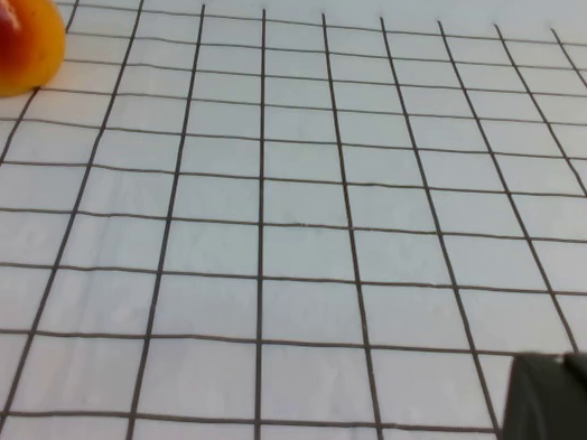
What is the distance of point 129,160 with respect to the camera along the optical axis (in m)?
0.346

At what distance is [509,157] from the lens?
387 millimetres

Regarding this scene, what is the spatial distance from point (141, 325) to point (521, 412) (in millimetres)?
194

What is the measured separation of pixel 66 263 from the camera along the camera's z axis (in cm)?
29.1

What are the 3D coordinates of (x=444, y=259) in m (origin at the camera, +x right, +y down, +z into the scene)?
(0.071, 0.018, 0.320)

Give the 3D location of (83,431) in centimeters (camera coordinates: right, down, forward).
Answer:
(-7.3, 7.4, 23.7)

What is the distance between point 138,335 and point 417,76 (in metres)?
0.263

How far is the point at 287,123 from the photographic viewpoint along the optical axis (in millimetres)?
386

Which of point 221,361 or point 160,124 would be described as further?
point 160,124

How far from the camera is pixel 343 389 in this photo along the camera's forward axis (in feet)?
0.860

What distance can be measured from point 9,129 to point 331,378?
0.705 ft

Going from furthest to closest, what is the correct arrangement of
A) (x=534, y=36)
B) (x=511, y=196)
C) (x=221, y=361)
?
(x=534, y=36) > (x=511, y=196) > (x=221, y=361)

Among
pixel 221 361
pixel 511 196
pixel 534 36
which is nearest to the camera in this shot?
pixel 221 361

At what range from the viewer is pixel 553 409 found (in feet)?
0.306

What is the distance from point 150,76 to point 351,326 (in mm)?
209

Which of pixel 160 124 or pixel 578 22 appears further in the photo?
pixel 578 22

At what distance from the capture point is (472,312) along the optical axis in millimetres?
298

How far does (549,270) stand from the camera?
32.4cm

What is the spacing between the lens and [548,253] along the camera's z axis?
0.332 meters

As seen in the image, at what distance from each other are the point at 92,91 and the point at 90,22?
79 mm

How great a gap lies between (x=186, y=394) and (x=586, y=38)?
40.8 centimetres

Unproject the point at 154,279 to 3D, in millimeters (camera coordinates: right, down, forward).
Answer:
(-60, 26, 290)

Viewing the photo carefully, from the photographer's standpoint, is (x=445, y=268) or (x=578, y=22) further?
(x=578, y=22)
